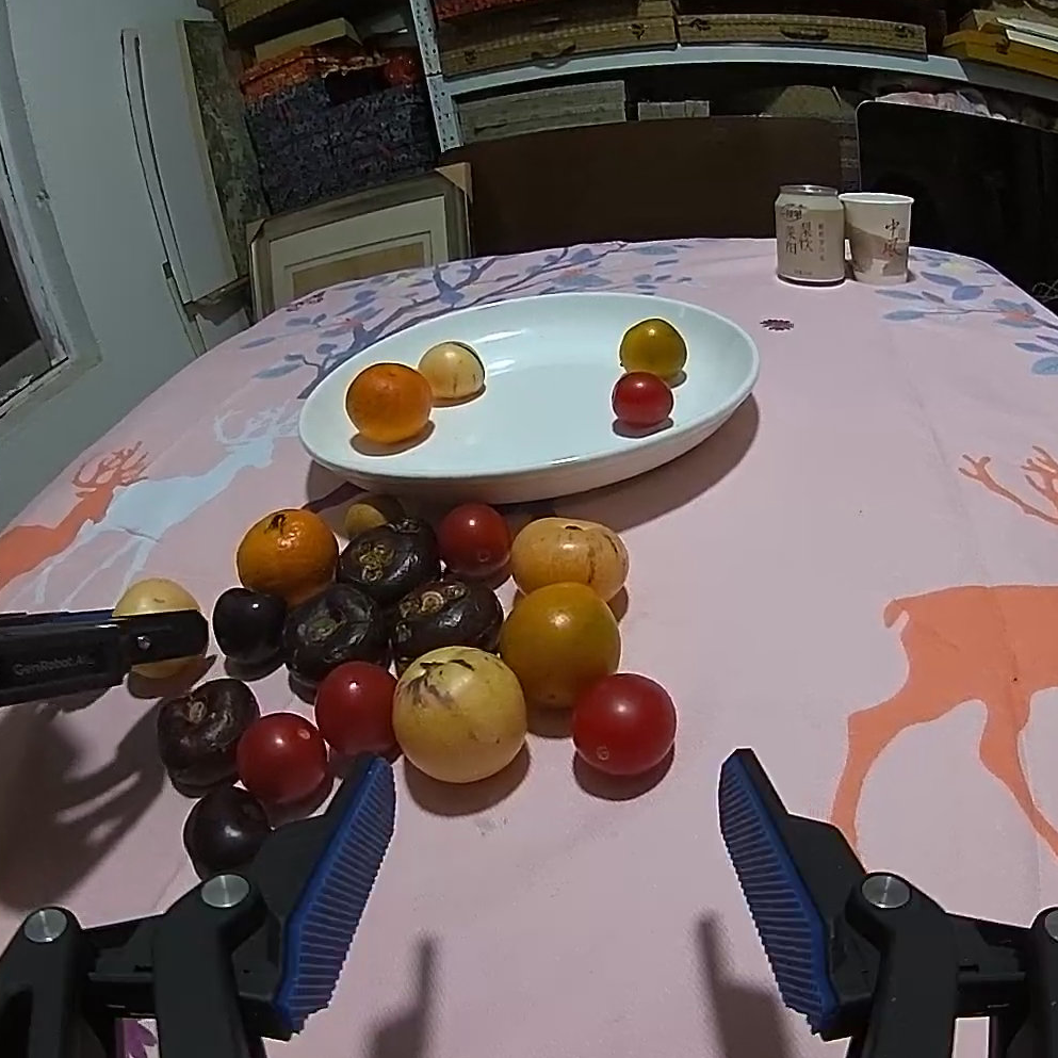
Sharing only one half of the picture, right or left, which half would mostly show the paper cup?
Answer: Right.
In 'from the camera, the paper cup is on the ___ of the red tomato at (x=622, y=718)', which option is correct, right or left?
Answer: Right.
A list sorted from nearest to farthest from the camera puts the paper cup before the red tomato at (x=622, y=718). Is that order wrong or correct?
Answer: Wrong.
